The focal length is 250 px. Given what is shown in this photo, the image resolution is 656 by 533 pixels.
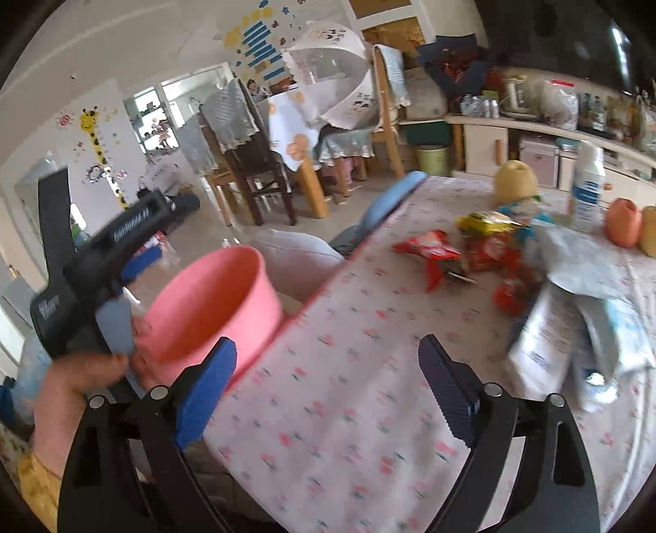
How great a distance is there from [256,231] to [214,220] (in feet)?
2.963

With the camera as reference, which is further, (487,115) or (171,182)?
(171,182)

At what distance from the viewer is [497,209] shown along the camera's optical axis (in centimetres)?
33.2

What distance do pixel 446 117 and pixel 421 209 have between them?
1.110 metres

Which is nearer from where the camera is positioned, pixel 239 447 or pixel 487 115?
pixel 239 447

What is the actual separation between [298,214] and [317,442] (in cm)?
157.3

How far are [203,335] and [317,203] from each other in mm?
1193

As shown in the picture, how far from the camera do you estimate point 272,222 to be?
1.680 meters

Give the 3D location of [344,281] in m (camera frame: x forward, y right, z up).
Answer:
(0.311, 0.017, -0.012)

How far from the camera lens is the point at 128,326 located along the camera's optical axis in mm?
134

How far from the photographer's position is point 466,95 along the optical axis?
0.930 metres

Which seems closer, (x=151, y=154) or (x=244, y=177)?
(x=244, y=177)

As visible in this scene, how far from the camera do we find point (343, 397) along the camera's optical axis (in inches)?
7.76

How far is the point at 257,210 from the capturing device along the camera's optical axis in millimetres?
1656

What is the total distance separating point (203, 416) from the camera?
0.071m

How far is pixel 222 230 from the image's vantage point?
1.993 m

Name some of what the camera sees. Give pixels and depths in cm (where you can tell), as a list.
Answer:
- bucket [217, 303]: 39.3 cm
- yellow packet [487, 221]: 25.1 cm
- flowered tablecloth [349, 410]: 18.6 cm
- white bottle [588, 184]
- yellow jug [514, 180]: 28.7 cm

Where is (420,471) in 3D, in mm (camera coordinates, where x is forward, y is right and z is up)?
(129, 65, -142)
